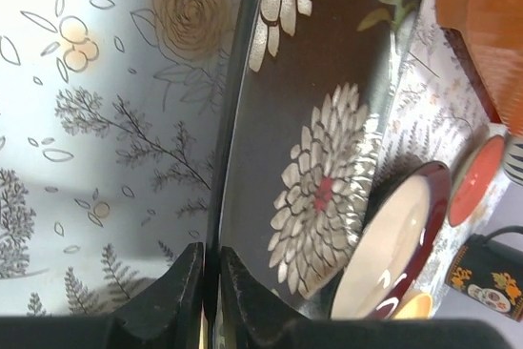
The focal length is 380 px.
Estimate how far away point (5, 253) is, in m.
0.14
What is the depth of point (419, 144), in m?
0.35
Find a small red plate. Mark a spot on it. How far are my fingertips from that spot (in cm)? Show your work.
Where the fingertips would meet: at (211, 253), depth ≈ 14.9 cm
Small red plate: at (476, 172), depth ≈ 44.9 cm
Ahead = object depth − fingertip depth = 44.9 − 14.9 = 30.0 cm
Right of the fingertips ≈ 32.0 cm
Down from the fingertips ≈ -6.2 cm
Total distance = √(ahead² + right² + down²) = √(30.0² + 32.0² + (-6.2)²) = 44.3 cm
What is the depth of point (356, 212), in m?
0.27
